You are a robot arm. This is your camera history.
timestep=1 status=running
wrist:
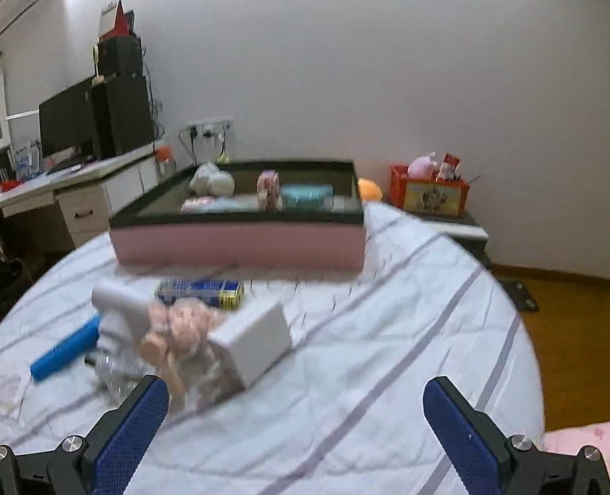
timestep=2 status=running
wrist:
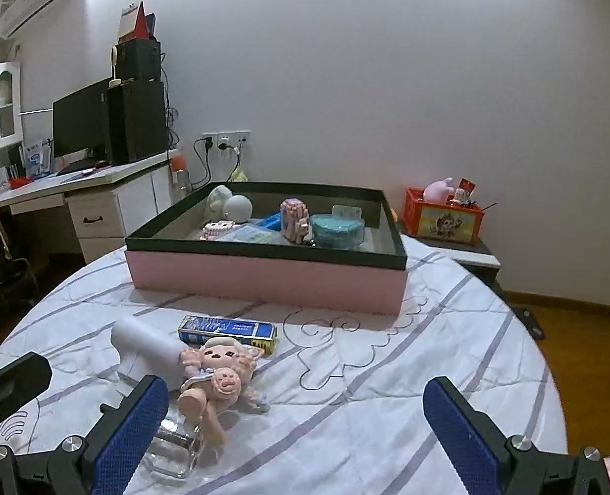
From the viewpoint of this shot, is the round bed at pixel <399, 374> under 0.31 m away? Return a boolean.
true
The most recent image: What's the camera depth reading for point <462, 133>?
about 1.22 m
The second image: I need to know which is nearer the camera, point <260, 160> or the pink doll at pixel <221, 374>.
the pink doll at pixel <221, 374>
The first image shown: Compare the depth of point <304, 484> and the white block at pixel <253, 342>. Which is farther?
the white block at pixel <253, 342>
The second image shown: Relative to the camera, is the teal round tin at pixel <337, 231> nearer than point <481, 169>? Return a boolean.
true
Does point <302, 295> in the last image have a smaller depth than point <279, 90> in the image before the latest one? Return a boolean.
true
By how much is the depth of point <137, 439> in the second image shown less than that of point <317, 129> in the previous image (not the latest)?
1.28 m
